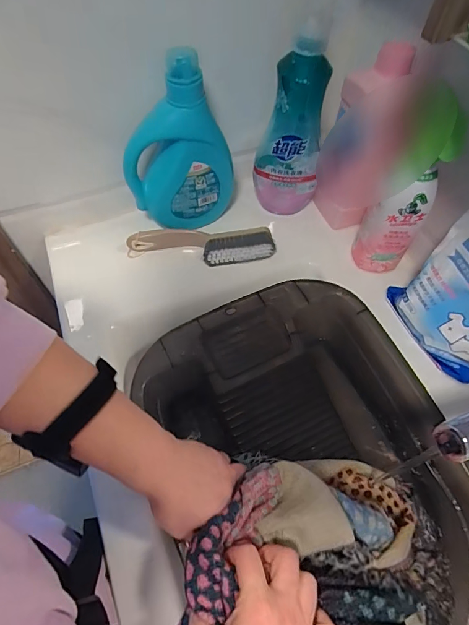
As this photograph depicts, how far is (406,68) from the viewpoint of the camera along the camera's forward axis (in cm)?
45.3

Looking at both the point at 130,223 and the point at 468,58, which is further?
the point at 130,223

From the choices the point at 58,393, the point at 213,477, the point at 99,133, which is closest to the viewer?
the point at 58,393

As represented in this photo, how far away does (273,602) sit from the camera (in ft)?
0.923

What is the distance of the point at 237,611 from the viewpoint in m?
0.275

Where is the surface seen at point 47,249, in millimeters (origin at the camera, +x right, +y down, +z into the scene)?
(-293, -98, 581)

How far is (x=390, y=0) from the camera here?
503 mm

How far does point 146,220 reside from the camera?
1.999ft

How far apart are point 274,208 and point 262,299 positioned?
0.187m

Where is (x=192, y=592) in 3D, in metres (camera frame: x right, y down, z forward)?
(-0.034, 0.224, 0.297)

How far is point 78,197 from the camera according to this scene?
1.829 feet

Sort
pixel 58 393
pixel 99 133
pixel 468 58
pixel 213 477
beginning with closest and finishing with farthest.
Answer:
1. pixel 58 393
2. pixel 213 477
3. pixel 468 58
4. pixel 99 133

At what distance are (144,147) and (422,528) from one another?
1.925 ft

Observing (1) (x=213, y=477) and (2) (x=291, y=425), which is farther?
(2) (x=291, y=425)

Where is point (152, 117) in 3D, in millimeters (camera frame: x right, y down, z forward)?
(-100, -237, 453)

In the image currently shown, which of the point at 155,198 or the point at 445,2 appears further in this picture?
the point at 155,198

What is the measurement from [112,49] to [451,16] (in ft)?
2.329

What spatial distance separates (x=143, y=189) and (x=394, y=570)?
52.8 cm

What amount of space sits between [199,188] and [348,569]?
18.95 inches

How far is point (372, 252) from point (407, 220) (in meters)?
0.068

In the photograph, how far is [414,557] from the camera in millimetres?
355

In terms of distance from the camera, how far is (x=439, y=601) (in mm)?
408

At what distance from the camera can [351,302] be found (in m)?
0.504
